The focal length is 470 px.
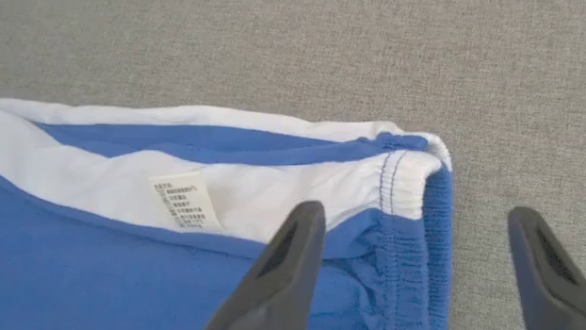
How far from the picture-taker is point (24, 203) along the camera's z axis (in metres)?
0.248

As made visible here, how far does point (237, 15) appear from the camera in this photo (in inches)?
10.72

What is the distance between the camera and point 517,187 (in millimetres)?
184

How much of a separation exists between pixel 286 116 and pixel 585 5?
15.7 centimetres

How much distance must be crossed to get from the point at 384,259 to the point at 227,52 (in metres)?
0.154

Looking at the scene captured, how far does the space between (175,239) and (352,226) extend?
0.261 ft

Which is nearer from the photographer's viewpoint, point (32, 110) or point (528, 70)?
point (528, 70)

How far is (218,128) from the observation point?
0.754ft

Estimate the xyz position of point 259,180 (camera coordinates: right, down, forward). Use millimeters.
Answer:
(-13, 6, 199)

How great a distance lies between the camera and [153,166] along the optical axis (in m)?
0.224

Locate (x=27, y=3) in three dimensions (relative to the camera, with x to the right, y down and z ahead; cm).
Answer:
(-16.5, -10.3, 33.6)

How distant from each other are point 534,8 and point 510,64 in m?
0.036

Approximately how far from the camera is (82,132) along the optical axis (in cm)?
25.6

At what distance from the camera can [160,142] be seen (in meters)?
0.237

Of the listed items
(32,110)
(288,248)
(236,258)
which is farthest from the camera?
(32,110)

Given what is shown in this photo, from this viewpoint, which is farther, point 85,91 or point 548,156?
point 85,91

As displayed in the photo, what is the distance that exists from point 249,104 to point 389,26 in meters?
0.082

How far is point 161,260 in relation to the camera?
0.661ft

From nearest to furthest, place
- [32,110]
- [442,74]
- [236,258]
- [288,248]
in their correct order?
[288,248]
[236,258]
[442,74]
[32,110]

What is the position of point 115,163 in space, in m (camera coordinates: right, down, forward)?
(-0.078, 0.000, 0.233)

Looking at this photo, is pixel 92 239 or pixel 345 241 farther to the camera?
pixel 92 239

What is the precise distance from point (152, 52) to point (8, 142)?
0.083m

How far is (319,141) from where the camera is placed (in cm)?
21.0
